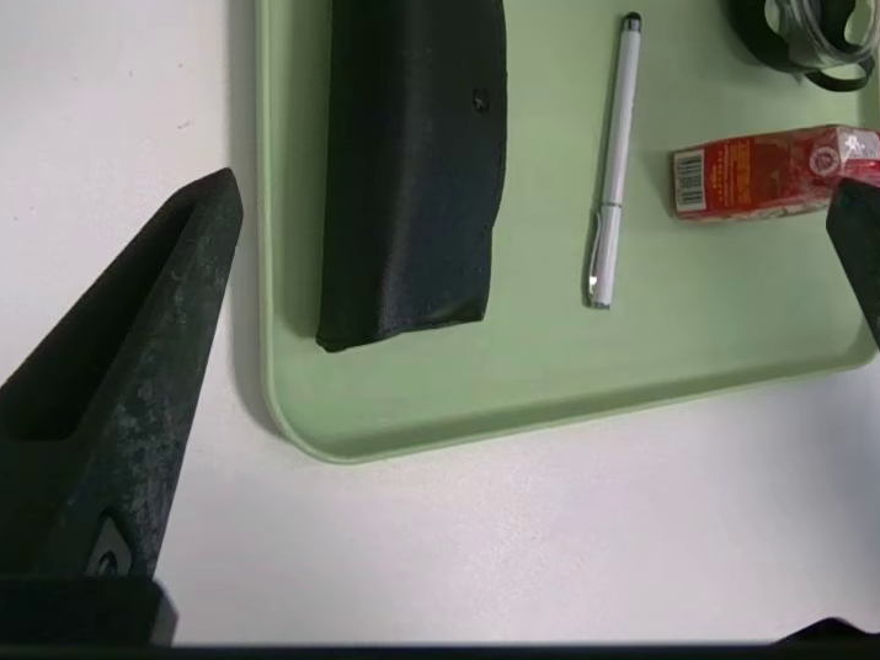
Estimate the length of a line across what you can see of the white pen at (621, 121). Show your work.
True size ~ 13.7 cm
Edge pixels: (597, 308), (636, 14)
Size in pixels = sqrt((636 - 597)**2 + (308 - 14)**2) = 297 px
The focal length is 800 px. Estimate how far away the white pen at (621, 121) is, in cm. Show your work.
Distance = focal length * true size / size in pixels = 800 * 13.7 / 297 = 36.9 cm
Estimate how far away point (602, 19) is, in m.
0.366
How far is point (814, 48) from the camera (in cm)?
38.5
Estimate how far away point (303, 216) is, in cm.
28.3
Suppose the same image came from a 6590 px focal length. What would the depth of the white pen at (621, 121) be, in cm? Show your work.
Distance = focal length * true size / size in pixels = 6590 * 13.7 / 297 = 304.0 cm
